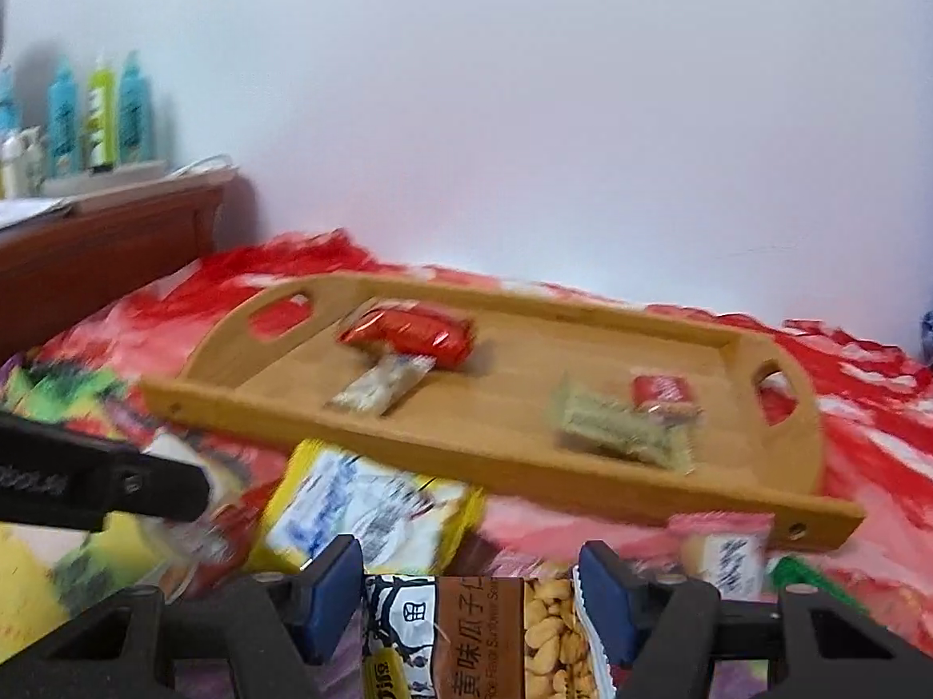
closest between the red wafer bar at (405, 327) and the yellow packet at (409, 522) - The yellow packet.
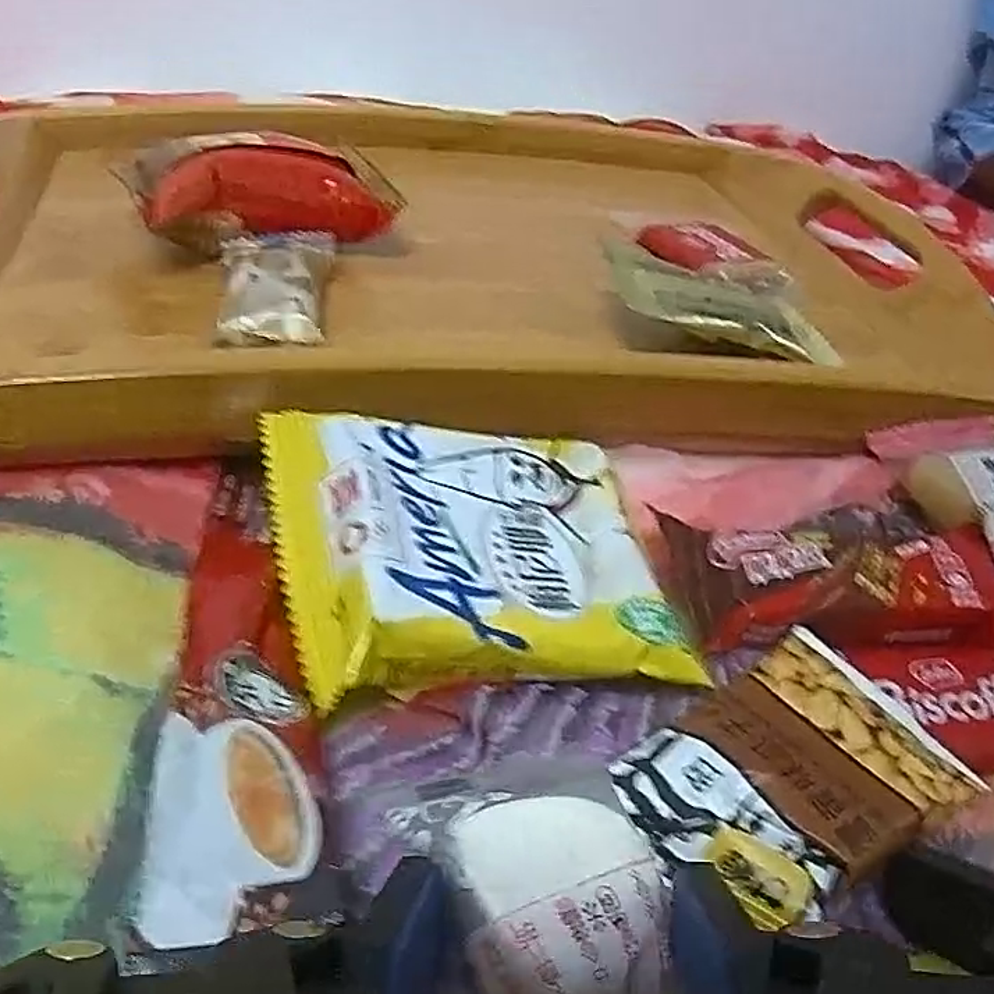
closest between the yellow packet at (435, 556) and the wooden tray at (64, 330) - The yellow packet.
